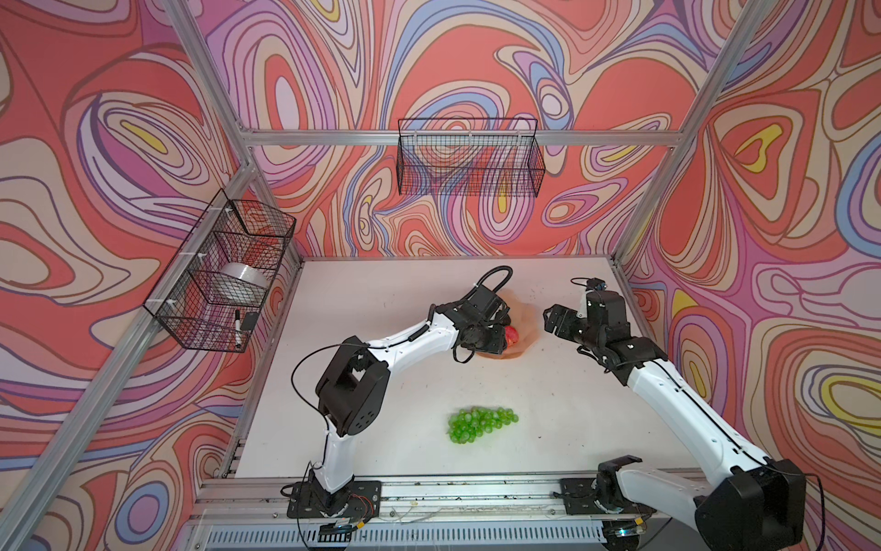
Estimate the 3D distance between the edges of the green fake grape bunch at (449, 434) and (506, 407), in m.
0.157
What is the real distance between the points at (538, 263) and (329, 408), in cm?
95.9
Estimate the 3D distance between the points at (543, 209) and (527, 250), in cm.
18.7
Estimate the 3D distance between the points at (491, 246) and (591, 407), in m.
0.638
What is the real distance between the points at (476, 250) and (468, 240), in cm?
5.6
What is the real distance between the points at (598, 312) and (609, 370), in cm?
10.6
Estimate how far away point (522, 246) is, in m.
1.255
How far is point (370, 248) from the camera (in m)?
1.242
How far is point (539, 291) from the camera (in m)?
1.146
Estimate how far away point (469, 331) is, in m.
0.657
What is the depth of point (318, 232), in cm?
118.5
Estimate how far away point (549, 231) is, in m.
1.213
